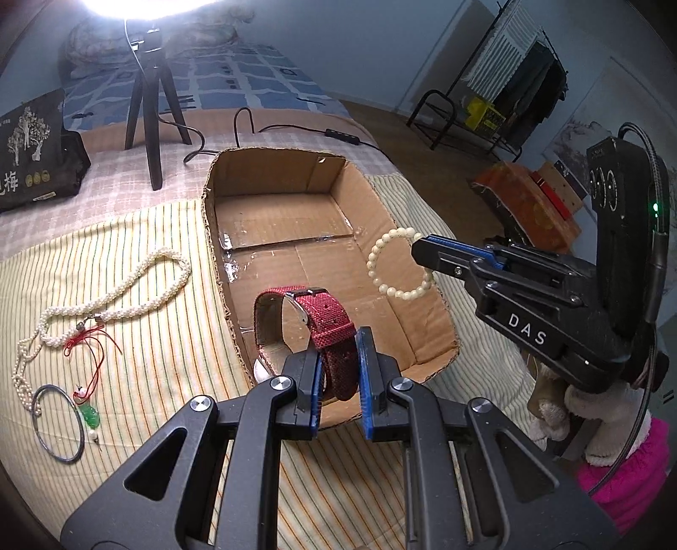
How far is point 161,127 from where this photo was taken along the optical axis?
0.320m

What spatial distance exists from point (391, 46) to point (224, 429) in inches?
82.07

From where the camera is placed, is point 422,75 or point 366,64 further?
point 422,75

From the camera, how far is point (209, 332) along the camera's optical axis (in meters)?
0.194

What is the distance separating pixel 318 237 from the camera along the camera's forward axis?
28.8cm

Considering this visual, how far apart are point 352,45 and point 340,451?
194.5 centimetres

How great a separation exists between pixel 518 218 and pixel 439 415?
5.435ft

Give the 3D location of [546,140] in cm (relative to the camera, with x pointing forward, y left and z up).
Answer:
(208.9, -248.2, 151.2)

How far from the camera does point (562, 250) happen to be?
3.463ft

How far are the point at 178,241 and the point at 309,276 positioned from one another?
142 millimetres

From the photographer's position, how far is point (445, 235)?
0.390m

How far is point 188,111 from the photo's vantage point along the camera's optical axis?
366 millimetres

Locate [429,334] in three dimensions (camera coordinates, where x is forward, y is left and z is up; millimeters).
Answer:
(237, -87, -66)

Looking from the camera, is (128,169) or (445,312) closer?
(445,312)

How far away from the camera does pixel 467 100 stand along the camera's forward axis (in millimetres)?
1778

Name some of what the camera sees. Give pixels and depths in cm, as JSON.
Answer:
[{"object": "open brown cardboard box", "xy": [292, 237], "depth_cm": 27.7}, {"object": "red fabric-banded wristwatch", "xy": [315, 321], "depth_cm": 9.6}]

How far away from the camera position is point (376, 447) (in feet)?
0.616
